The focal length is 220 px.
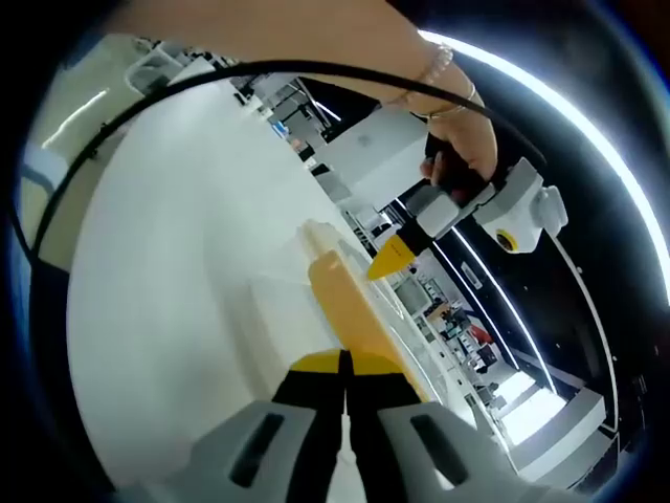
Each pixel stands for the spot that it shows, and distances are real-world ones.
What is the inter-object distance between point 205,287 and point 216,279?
0.073 ft

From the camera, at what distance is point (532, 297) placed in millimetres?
3004

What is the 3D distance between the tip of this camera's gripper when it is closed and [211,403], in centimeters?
12.2

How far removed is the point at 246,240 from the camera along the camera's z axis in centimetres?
30.6

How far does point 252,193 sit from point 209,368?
1.298 feet

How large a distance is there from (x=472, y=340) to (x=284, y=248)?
5576 millimetres

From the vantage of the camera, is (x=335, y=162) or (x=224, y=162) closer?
(x=224, y=162)

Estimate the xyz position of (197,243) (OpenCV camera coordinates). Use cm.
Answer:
(-16.7, -1.2, 20.3)

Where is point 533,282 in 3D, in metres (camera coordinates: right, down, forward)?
(3.263, 0.499, 2.828)

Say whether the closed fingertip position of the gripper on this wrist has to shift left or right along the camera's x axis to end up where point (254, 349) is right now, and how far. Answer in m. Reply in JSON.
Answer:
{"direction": "left", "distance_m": 0.102}

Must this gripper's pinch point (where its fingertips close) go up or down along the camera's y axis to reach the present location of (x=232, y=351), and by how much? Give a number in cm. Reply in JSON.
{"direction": "down", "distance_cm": 3.1}

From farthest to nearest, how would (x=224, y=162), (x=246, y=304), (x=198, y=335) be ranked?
(x=224, y=162)
(x=246, y=304)
(x=198, y=335)

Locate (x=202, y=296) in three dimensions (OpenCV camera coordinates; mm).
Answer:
(-136, 39, 171)

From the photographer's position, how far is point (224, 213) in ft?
0.953

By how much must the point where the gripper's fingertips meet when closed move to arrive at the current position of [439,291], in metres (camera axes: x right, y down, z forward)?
(2.228, 0.872, 4.902)

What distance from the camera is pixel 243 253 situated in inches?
11.01

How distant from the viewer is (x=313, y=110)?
432.7 centimetres

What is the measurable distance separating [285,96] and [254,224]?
6.316m

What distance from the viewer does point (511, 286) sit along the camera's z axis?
3.593 metres

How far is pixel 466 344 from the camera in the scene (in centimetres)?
450.6

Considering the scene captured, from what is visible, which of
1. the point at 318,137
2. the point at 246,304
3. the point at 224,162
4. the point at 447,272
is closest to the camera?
the point at 246,304

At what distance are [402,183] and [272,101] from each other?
4353 millimetres

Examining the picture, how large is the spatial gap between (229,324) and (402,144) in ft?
10.854

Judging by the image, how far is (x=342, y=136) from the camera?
332.0cm

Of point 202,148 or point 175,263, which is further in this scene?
point 202,148

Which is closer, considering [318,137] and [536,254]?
[536,254]

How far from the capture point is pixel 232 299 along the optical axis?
0.207 metres
